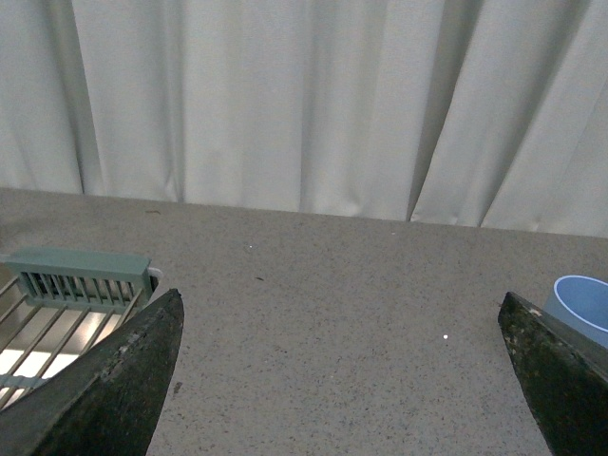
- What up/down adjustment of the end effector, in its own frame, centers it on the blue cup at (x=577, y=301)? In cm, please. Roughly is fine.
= down 20
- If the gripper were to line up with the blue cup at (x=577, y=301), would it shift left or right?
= right
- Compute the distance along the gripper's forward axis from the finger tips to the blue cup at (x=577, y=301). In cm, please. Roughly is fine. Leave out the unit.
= 24
